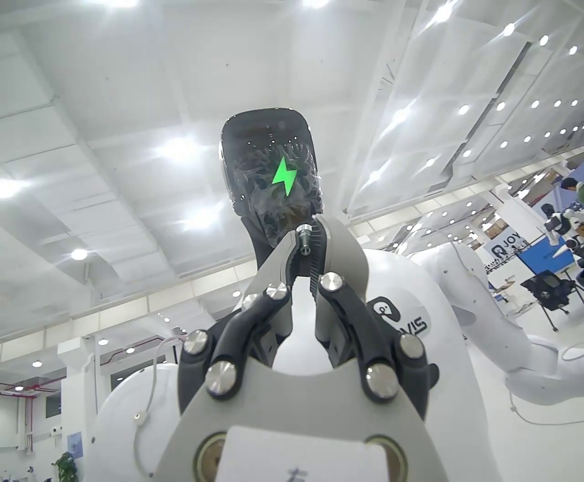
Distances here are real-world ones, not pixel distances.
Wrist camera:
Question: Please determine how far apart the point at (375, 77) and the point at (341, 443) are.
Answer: Somewhere around 3846 mm.

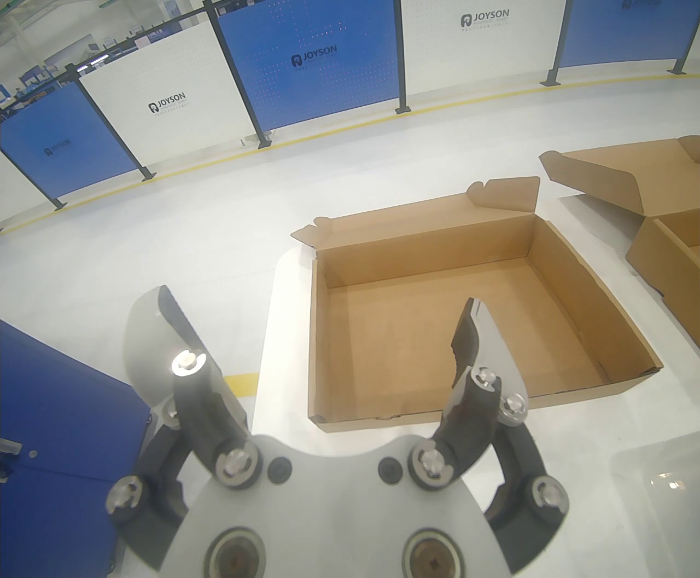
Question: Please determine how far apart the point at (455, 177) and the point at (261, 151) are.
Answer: Somewhere around 2079 mm.

